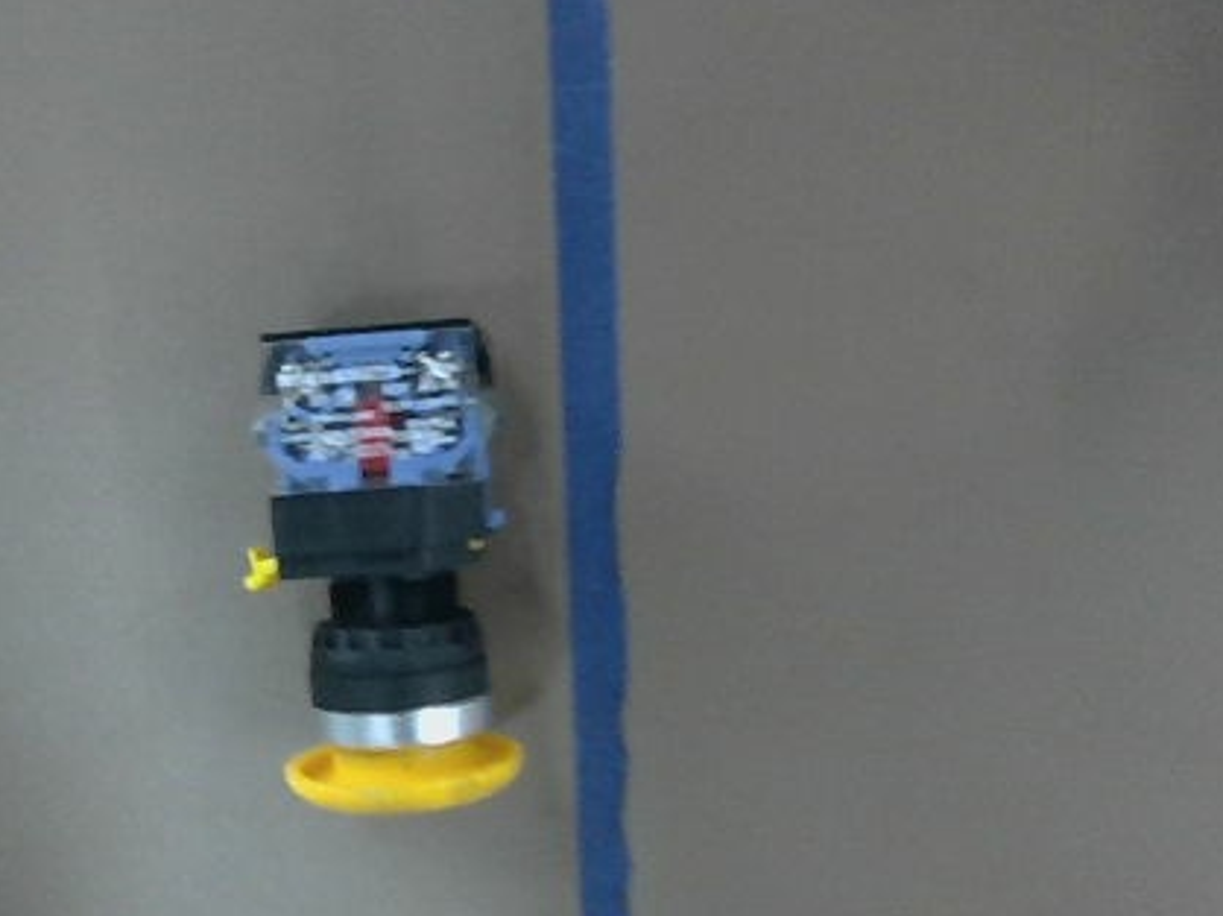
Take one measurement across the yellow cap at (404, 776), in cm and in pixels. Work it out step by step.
Actual size ≈ 3.7 cm
Edges: (292, 786), (522, 766)
Size in the image = sqrt((522 - 292)^2 + (786 - 766)^2) = 231 px
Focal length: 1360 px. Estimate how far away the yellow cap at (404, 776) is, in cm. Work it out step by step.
Depth = focal length * actual size / size in the image = 1360 * 3.7 / 231 = 21.8 cm
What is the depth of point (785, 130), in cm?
21.5
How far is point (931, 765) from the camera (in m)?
0.23
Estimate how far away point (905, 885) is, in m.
0.24
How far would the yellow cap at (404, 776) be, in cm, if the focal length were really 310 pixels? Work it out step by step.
Depth = focal length * actual size / size in the image = 310 * 3.7 / 231 = 5.0 cm
